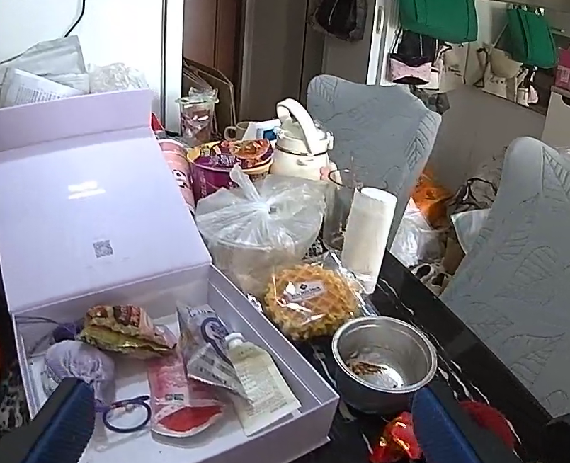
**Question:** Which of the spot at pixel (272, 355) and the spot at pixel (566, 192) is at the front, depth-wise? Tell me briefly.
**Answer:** The spot at pixel (272, 355), I think.

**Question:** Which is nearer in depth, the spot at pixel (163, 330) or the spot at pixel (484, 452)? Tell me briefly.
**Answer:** It's the spot at pixel (484, 452).

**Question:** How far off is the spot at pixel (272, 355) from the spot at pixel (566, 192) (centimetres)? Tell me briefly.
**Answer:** Approximately 57.3 cm.

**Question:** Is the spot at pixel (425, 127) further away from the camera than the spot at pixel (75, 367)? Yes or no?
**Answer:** yes

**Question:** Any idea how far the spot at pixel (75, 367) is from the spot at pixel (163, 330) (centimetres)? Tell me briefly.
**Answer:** Around 13.2 cm, point to point.

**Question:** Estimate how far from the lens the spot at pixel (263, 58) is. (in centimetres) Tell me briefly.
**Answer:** Maybe 354.5 cm.

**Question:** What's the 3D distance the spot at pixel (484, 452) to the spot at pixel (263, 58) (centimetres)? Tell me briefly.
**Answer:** Around 380.1 cm.

